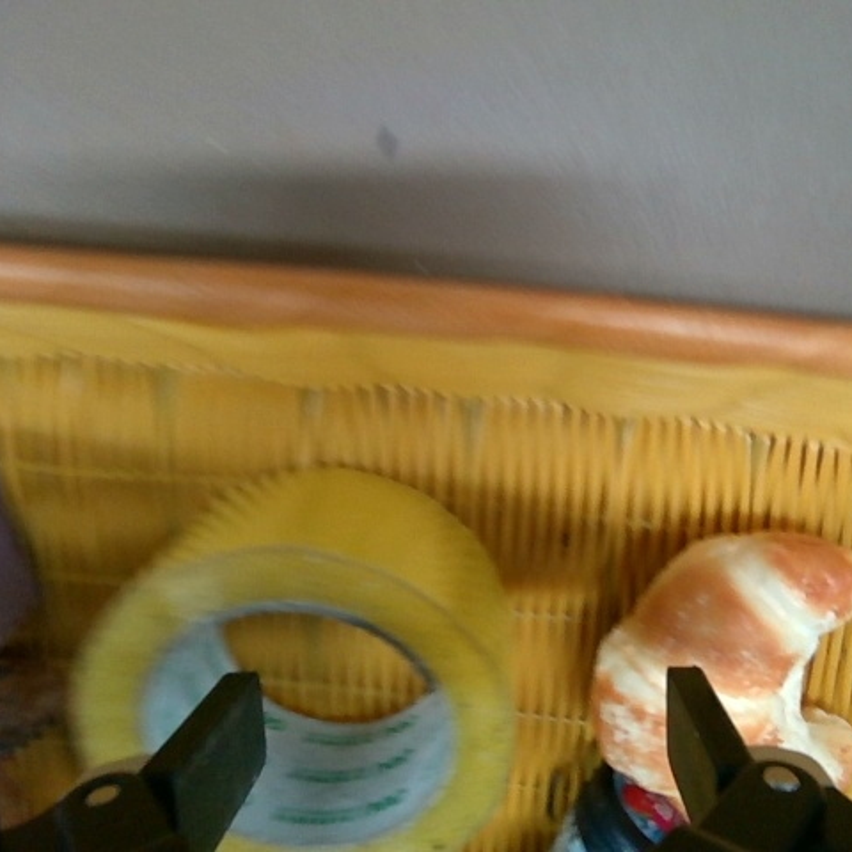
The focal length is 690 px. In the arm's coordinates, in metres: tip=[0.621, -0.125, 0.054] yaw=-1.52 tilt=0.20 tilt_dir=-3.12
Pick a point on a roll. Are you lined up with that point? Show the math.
Roll: pixel (304, 572)
Spot straight below the gripper: (468, 657)
Error right in the image ≈ -0.039 m
Error up in the image ≈ 0.025 m
Image right, in the arm's axes = (cos(yaw), sin(yaw)) = (cos(-1.52), sin(-1.52)) = (0.051, -0.999)
Image up, in the arm's axes = (-sin(yaw), cos(yaw)) = (0.999, 0.051)
Move = error right · image right + error up · image up = -0.039 · (0.051, -0.999) + 0.025 · (0.999, 0.051) = (0.023, 0.040) m
Target = tip + move = (0.621, -0.125) + (0.023, 0.040) = (0.644, -0.085) m
Length of the move = √(0.023² + 0.040²) = 0.046 m
Lined up (within 0.02 m)? 0.046 ≥ 0.02, so no
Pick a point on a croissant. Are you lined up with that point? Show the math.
Croissant: pixel (730, 631)
Spot straight below the gripper: (468, 657)
Error right in the image ≈ 0.069 m
Error up in the image ≈ 0.000 m
Image right, in the arm's axes = (cos(yaw), sin(yaw)) = (cos(-1.52), sin(-1.52)) = (0.051, -0.999)
Image up, in the arm's axes = (-sin(yaw), cos(yaw)) = (0.999, 0.051)
Move = error right · image right + error up · image up = 0.069 · (0.051, -0.999) + 0.000 · (0.999, 0.051) = (0.004, -0.069) m
Target = tip + move = (0.621, -0.125) + (0.004, -0.069) = (0.625, -0.194) m
Length of the move = √(0.004² + (-0.069)²) = 0.069 m
Lined up (within 0.02 m)? 0.069 ≥ 0.02, so no
